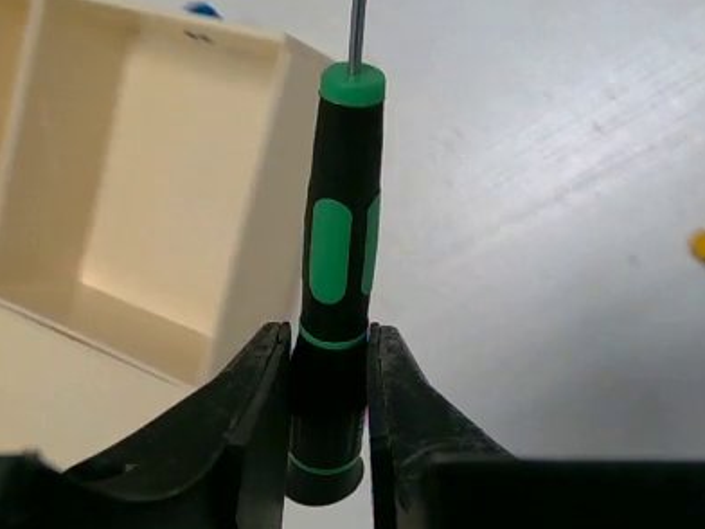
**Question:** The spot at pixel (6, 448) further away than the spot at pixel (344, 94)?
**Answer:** Yes.

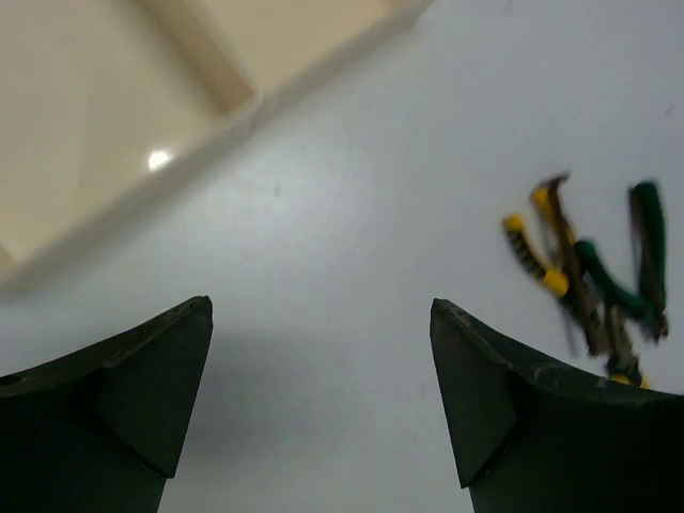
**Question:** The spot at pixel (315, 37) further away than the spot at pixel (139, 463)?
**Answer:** Yes.

